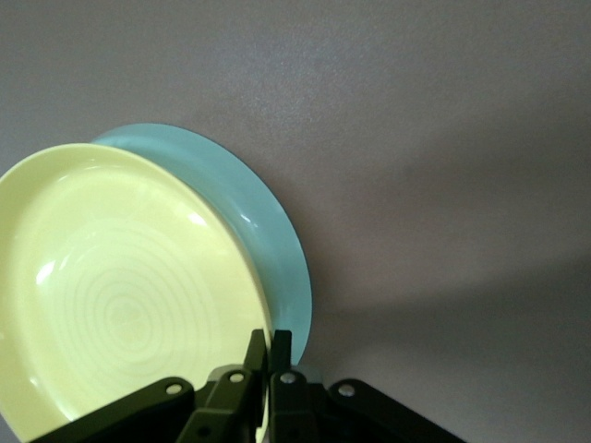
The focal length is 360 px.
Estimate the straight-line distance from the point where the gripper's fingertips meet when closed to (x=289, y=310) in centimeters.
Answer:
2.2

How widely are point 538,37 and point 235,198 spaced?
0.442 ft

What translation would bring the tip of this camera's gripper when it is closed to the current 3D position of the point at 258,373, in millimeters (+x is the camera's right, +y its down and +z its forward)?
(-3, -7, -38)

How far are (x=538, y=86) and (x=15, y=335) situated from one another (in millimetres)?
295

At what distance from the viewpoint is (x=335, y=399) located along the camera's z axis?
0.349ft

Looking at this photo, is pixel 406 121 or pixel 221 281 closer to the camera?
pixel 406 121

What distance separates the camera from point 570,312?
14.1 centimetres

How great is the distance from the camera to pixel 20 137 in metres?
0.224

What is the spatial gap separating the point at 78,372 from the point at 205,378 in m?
0.092

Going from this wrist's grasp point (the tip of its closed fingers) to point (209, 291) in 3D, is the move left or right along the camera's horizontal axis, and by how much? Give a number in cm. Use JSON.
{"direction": "left", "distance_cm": 3.2}

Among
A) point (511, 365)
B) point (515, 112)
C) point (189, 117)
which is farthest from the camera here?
point (189, 117)

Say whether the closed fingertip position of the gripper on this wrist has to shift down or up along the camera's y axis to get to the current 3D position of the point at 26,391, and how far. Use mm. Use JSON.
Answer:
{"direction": "down", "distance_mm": 41}

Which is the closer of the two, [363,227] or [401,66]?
[401,66]

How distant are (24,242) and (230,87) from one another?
0.149 meters

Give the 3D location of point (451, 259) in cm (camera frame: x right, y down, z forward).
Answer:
(6.6, 1.6, 15.2)

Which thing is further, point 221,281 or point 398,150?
point 221,281

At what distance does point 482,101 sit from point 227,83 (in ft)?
0.363

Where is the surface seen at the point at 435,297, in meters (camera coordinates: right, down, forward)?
(0.061, 0.033, 0.158)

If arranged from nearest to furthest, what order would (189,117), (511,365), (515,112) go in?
(515,112) < (511,365) < (189,117)

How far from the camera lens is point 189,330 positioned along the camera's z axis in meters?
0.182

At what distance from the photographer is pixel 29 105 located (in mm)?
216

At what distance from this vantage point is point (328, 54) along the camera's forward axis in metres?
0.150

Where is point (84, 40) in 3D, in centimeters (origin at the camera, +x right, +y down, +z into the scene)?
(-11.5, -9.8, 19.0)

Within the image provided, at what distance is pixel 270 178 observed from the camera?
17.3 centimetres

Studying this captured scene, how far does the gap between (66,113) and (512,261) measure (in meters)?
0.244

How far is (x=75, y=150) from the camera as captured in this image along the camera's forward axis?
16.6 cm

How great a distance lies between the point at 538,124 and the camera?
5.14 inches
